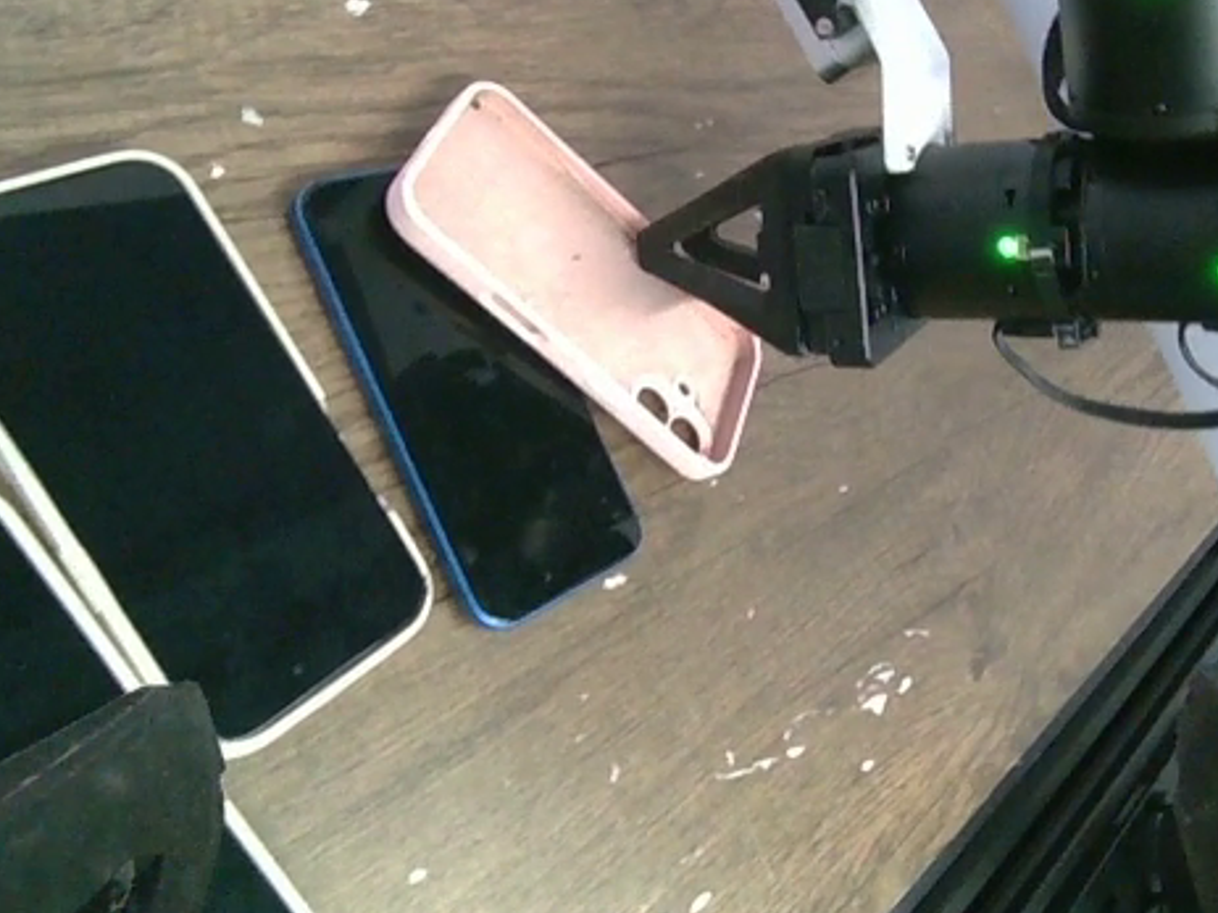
Along its longest axis, how long is the blue-rimmed phone at column 482, row 451 (millimetres)? Just the number. 147
Along its longest axis, how long is the white-rimmed phones at column 153, row 411 (millimetres)? Just the number. 153
Where along the depth axis is the blue-rimmed phone at column 482, row 451, counting from the camera (millimetres)? Just the number. 319
Tell me if the white-rimmed phones at column 153, row 411 would slide into a 100 mm opening without touching the sides. Write 1 for yes and 0 for no. 1
